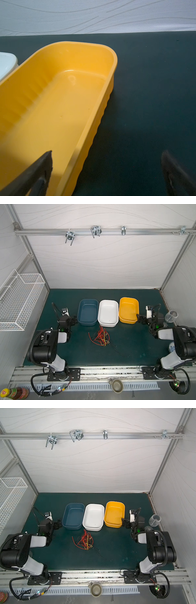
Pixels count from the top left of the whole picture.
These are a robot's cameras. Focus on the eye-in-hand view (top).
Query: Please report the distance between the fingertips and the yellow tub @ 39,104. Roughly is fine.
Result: 0.18m.
